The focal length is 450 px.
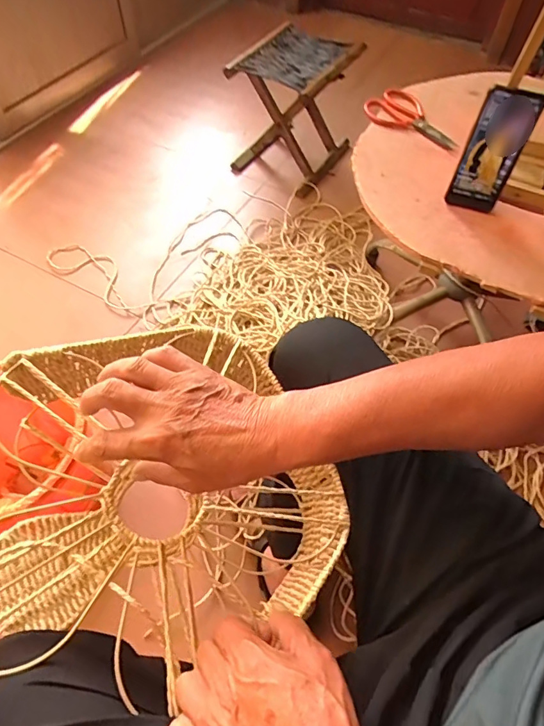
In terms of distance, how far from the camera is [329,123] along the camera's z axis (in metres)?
1.264

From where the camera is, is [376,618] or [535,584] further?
[376,618]

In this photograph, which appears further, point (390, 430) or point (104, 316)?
point (104, 316)

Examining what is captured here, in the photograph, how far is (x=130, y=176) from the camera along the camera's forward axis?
4.246 ft

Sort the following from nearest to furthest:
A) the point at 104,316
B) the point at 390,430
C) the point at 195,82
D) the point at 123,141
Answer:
the point at 390,430, the point at 104,316, the point at 123,141, the point at 195,82

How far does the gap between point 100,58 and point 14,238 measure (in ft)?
2.360

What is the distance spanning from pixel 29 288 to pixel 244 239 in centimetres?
55.1

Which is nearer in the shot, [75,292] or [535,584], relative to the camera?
[535,584]

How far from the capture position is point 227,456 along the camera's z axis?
1.121 feet

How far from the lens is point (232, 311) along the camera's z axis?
3.106ft

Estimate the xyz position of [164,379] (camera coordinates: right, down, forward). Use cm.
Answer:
(-8.5, 1.3, 35.3)

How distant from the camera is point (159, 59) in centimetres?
149.0

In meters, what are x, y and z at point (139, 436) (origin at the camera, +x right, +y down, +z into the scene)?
(-0.100, 0.055, 0.336)

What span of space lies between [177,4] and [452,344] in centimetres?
130.3

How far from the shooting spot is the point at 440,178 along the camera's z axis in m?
0.723

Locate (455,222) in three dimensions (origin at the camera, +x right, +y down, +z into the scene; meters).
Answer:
(0.279, -0.215, 0.682)

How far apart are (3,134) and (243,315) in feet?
3.389

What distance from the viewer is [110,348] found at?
1.516ft

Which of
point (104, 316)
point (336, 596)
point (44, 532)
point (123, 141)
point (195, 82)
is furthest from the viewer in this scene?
point (195, 82)

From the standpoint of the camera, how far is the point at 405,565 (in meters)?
0.398

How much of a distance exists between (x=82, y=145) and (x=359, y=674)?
1469 mm

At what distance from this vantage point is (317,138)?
131.9 centimetres

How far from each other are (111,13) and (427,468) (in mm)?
1643
